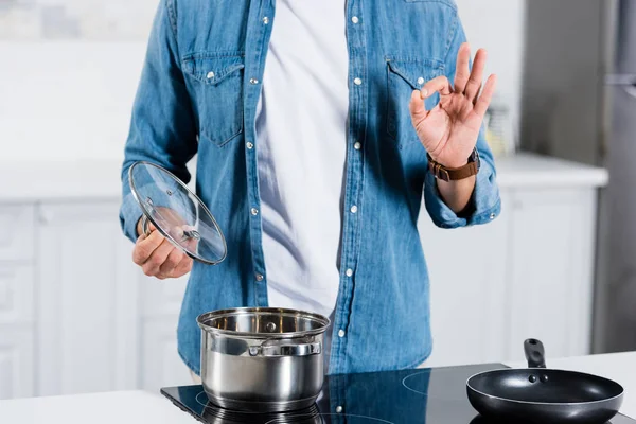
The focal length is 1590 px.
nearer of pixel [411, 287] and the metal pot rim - The metal pot rim.
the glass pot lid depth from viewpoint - 2.26 metres.
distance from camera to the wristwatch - 2.41 metres.
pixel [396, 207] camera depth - 2.57 metres.
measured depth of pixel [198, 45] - 2.56 metres.
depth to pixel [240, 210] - 2.56 metres.
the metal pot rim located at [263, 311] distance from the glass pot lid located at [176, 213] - 0.19 metres.
